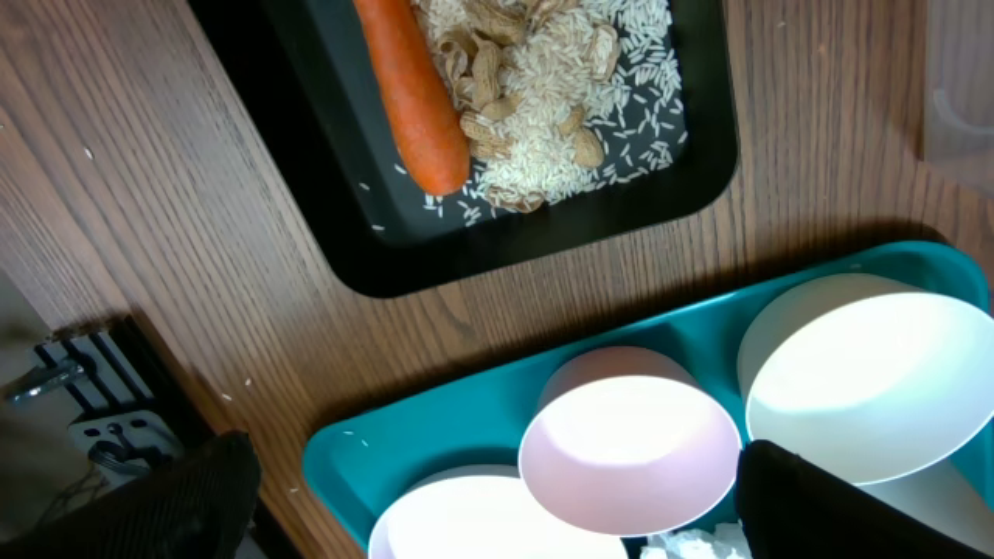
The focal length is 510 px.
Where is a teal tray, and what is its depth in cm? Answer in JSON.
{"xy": [451, 427], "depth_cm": 33.1}
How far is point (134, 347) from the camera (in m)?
0.307
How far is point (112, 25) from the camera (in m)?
0.231
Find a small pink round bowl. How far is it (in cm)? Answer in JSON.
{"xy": [632, 443], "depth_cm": 32.2}
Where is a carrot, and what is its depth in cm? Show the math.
Location: (432, 146)
Opposite edges: (384, 103), (441, 83)
Size in the image = sqrt((441 - 384)**2 + (103 - 83)**2) = 60 px
Physical size ~ 2.6 cm
Distance from the camera = focal length * physical size / size in the image = 510 * 2.6 / 60 = 22.1 cm
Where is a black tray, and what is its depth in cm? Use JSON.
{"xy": [312, 101], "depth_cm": 23.8}
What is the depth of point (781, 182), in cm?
24.8
